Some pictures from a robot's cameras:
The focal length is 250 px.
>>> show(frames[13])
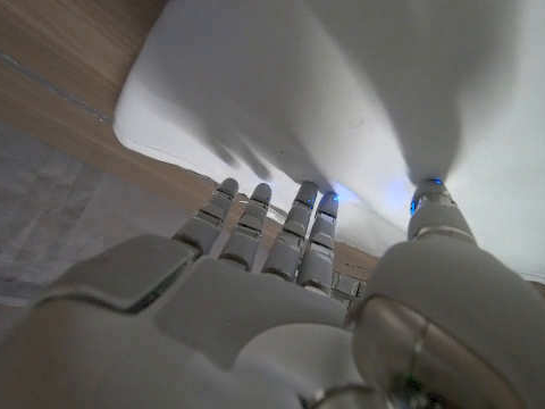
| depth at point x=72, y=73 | 166 mm |
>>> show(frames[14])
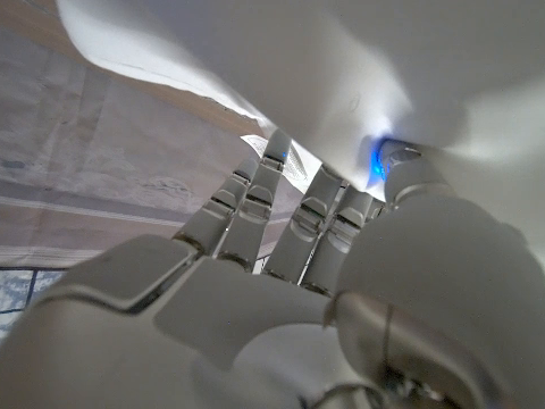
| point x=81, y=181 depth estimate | 434 mm |
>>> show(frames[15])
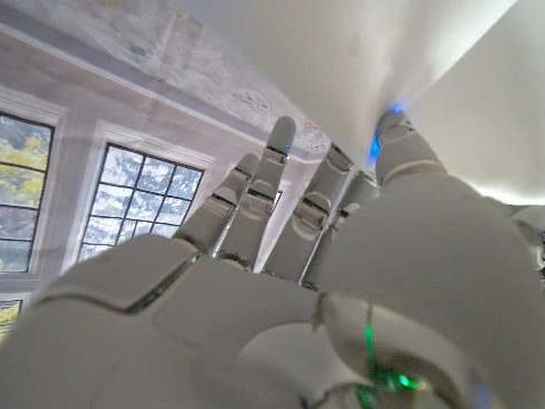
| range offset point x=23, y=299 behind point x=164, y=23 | 107 mm |
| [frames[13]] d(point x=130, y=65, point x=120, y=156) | 214 mm |
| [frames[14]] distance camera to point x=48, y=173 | 406 mm |
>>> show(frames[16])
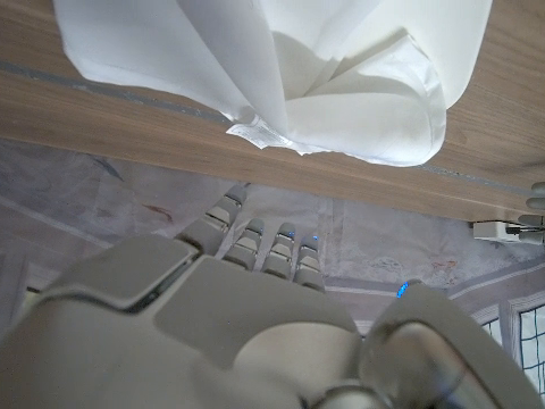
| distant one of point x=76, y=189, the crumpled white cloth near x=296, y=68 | point x=76, y=189 |
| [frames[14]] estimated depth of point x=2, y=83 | 358 mm |
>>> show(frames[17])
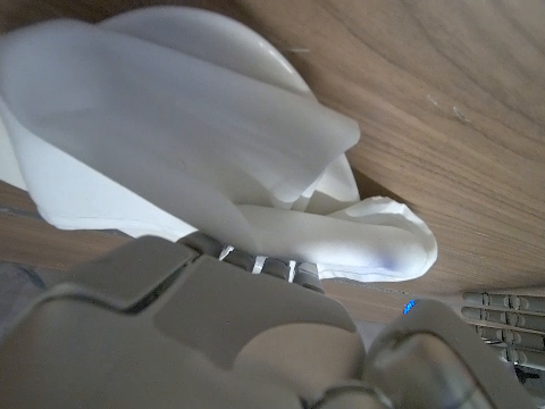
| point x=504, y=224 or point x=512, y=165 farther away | point x=504, y=224 |
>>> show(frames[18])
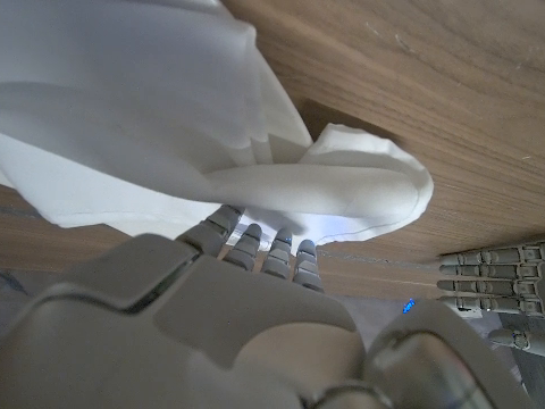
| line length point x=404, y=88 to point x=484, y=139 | 79 mm |
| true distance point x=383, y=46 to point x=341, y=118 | 42 mm |
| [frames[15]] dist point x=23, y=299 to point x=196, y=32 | 568 mm |
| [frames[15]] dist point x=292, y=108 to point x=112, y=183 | 402 mm |
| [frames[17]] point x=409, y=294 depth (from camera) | 406 mm |
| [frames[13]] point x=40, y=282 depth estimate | 394 mm |
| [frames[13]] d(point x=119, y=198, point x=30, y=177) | 115 mm |
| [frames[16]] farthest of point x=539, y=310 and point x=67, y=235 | point x=539, y=310 |
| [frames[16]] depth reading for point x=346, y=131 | 162 mm |
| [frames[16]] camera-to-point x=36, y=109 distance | 344 mm |
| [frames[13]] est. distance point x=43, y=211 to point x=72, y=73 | 331 mm |
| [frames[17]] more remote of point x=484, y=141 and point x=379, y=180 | point x=379, y=180 |
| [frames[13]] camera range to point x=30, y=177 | 392 mm |
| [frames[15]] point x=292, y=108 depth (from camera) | 610 mm |
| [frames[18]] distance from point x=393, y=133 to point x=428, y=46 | 53 mm |
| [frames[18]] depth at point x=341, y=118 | 151 mm |
